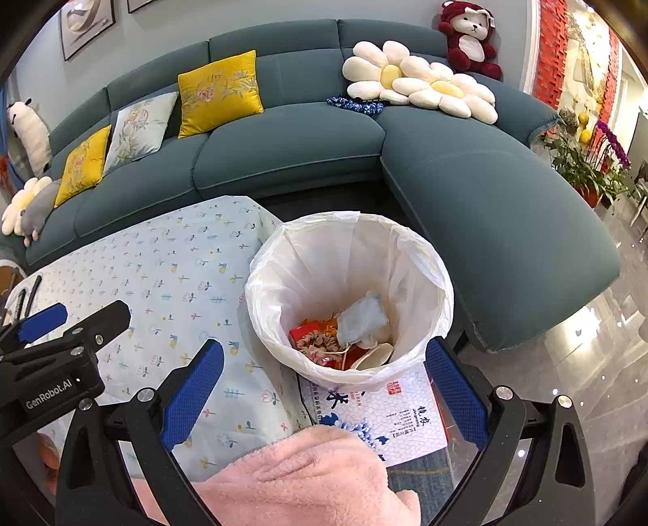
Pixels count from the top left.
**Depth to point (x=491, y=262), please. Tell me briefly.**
It's 0.410 m away.

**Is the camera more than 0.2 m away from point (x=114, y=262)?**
yep

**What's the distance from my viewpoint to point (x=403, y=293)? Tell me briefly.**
Around 0.384 m.

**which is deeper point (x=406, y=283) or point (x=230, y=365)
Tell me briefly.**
Farther: point (x=406, y=283)

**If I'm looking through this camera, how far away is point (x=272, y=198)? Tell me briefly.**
About 1.157 m from the camera.

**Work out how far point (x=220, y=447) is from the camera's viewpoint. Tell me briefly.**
Point (x=220, y=447) sits about 0.207 m away.

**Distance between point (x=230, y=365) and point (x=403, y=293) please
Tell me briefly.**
~0.274 m

